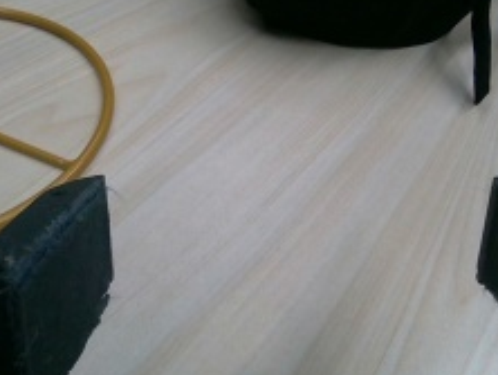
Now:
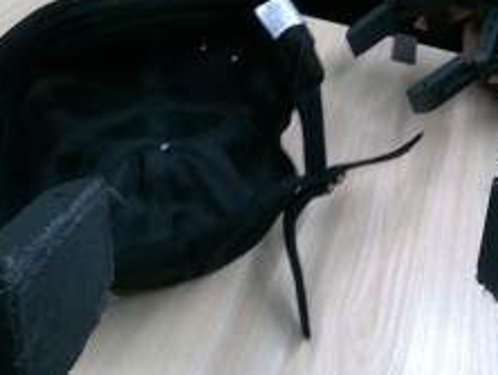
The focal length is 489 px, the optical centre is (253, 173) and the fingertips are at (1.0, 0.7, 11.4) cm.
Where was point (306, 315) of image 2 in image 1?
[483, 84]
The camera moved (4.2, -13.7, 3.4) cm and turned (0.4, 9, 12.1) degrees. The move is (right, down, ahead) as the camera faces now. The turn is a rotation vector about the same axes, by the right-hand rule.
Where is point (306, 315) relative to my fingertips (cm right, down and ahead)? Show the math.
In image 1: (483, 84)
Lens distortion: small
Corrected for the turn = (483, 84) rotated by (-0.4, -9, -12.1) degrees = (374, 56)
Disparity in y = 56 - 315 = -259 px
Pixels from centre = 56 - 173 = -117 px
Depth = (focal length · move down - pixels from centre · move ahead) / disparity = (489 · (-13.7) - (-117) · 3.4) / (-259) = (-6699.3 - (-397.8)) / (-259) = -6301.5 / (-259) = 24.3 cm
Right of the camera = (x - centre x) · depth / focal length = (306 - 253) · 24.3 / 489 = 2.6 cm
Down from the camera = (y - centre y) · depth / focal length = (315 - 173) · 24.3 / 489 = 7.1 cm
From the fingertips = (right, down, depth) - fingertips = (2.6, 7.1, 24.3) - (1.0, 0.7, 11.4) = (1.6, 6.4, 12.9) cm
Between the fingers? no
